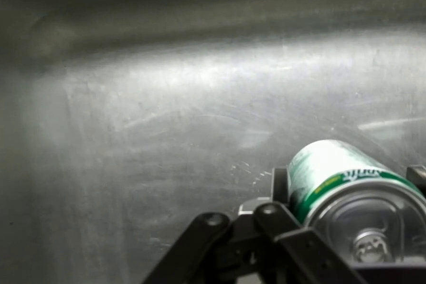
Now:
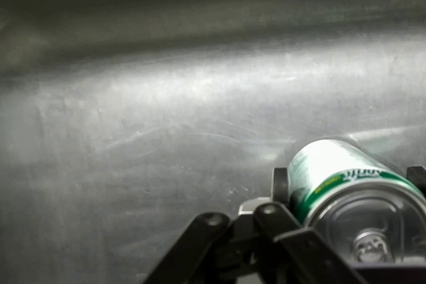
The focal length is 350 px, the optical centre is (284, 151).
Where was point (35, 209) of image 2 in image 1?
[62, 180]
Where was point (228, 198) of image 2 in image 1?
[231, 172]
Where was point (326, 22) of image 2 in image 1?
[318, 19]
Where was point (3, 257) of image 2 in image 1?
[34, 221]
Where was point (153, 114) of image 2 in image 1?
[166, 98]
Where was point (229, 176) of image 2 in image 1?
[233, 153]
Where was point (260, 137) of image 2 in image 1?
[260, 118]
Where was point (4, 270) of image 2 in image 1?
[34, 233]
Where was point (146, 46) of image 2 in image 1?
[161, 38]
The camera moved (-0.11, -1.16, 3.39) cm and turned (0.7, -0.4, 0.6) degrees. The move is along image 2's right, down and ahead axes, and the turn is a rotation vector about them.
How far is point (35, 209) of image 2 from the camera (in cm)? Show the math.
Same point in image 1: (62, 180)
Lens distortion: small
Corrected for the turn = (62, 180) rotated by (-0.7, 0.4, -0.6) degrees = (66, 186)
Disparity in x = 66 - 35 = 31 px
Pixels from centre = 66 - 284 = -218 px
Depth = (focal length × move right - pixels from centre × move ahead) / disparity = (350 × (-0.11) - (-218) × 3.39) / 31 = (-38.5 - (-739.02)) / 31 = 700.52 / 31 = 22.6 cm
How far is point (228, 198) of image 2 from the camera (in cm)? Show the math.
Same point in image 1: (231, 172)
Lens distortion: small
Corrected for the turn = (231, 172) rotated by (-0.7, 0.4, -0.6) degrees = (234, 177)
Disparity in y = 177 - 198 = -21 px
Pixels from centre = 177 - 151 = 26 px
Depth = (focal length × move down - pixels from centre × move ahead) / disparity = (350 × (-1.16) - 26 × 3.39) / (-21) = (-406 - 88.14) / (-21) = -494.14 / (-21) = 23.5 cm
